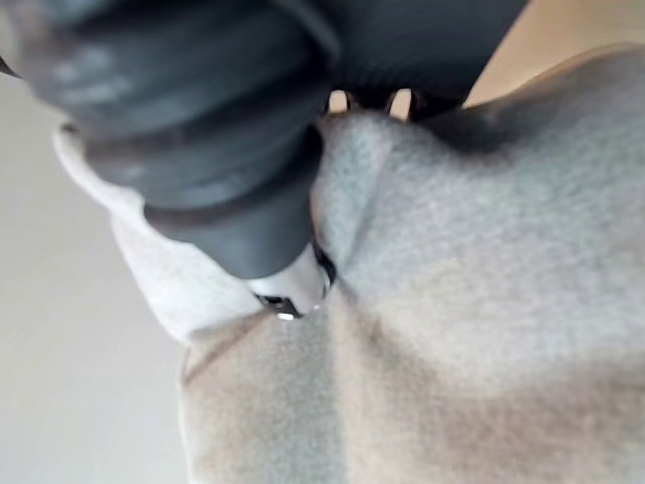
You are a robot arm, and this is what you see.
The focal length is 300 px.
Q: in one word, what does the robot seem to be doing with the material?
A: gripping
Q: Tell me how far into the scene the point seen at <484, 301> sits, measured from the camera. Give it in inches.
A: Estimated at 2.8 inches.
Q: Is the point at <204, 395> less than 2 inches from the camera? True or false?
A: False.
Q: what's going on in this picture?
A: a dark ribbed gripper part with a silver tip is pressed up against some greyish-beige fabric.
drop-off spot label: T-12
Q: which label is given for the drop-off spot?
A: T-12
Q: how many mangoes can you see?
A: none
